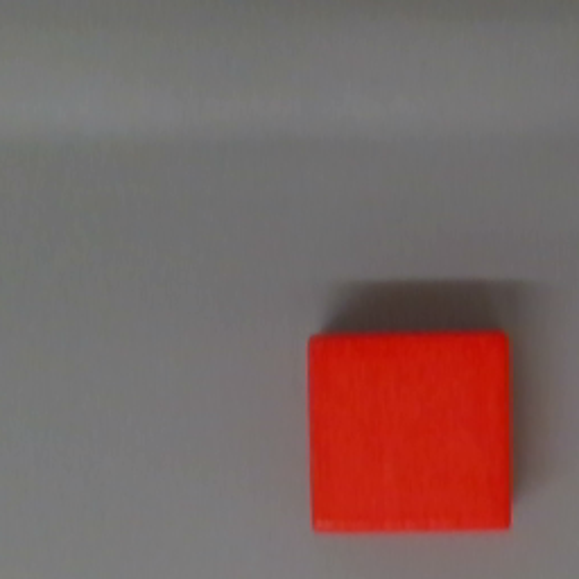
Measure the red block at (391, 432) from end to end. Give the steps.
Actual span ≈ 4.4 cm
Edges: (310, 434), (509, 430)
Apparent span = √((509 − 310)² + (434 − 430)²) = 199 px
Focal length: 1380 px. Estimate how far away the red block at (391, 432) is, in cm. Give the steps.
Distance = focal length × actual span ÷ apparent span = 1380 × 4.4 ÷ 199 = 30.5 cm
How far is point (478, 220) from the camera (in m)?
0.323
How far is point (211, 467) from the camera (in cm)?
32.9
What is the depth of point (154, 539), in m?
0.330
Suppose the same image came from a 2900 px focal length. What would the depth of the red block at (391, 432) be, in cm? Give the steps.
Distance = focal length × actual span ÷ apparent span = 2900 × 4.4 ÷ 199 = 64.1 cm
